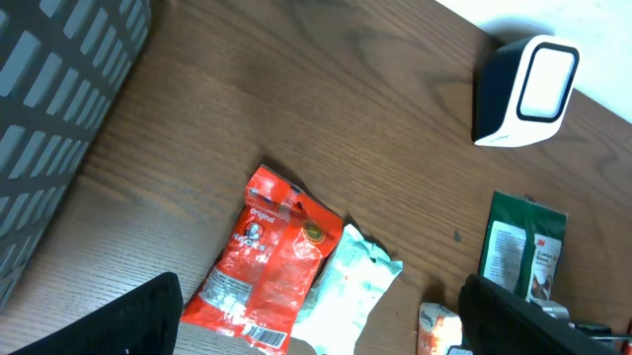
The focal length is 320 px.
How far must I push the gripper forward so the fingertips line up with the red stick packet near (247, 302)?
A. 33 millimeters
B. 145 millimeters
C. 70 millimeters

B

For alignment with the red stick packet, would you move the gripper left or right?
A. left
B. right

A

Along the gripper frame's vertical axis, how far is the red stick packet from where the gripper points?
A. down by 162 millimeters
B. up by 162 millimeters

A

